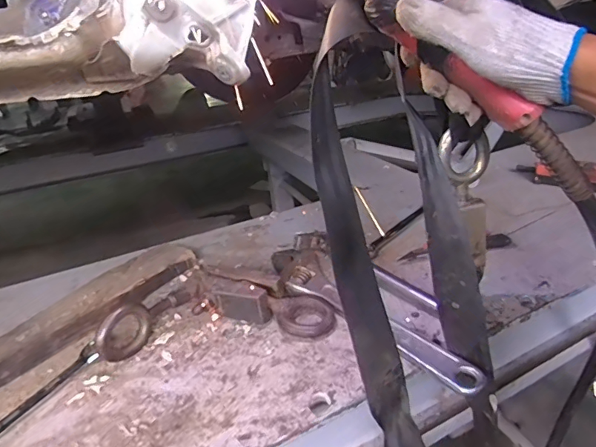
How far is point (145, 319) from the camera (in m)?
0.53
